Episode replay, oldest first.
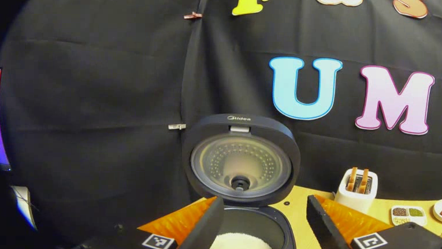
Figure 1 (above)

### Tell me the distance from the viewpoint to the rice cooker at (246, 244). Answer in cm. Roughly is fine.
It's about 36 cm away.

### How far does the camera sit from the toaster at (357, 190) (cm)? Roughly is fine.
Depth: 40 cm.

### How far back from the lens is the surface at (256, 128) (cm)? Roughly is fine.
Somewhere near 29 cm.

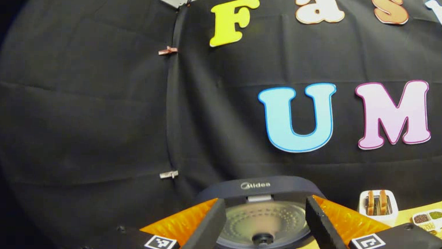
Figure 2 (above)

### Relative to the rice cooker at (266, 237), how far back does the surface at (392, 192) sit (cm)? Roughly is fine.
19 cm more distance.

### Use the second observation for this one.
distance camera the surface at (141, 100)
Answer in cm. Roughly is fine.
Around 86 cm.

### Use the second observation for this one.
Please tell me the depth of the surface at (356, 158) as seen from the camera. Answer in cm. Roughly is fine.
56 cm, roughly.

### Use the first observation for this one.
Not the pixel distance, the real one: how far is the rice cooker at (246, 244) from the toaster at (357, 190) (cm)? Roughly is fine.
36 cm

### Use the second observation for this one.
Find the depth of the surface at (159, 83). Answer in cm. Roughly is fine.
Its depth is about 98 cm.

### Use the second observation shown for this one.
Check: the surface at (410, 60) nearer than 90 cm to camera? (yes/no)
yes

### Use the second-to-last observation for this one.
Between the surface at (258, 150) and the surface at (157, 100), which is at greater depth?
I'd go with the surface at (157, 100).

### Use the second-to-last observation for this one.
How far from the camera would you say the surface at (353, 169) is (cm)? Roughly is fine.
About 45 cm from the camera.

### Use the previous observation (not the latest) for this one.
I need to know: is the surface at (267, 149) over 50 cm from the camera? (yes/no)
no

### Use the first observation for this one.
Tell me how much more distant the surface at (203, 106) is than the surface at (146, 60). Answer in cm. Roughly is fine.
Looks like 20 cm.

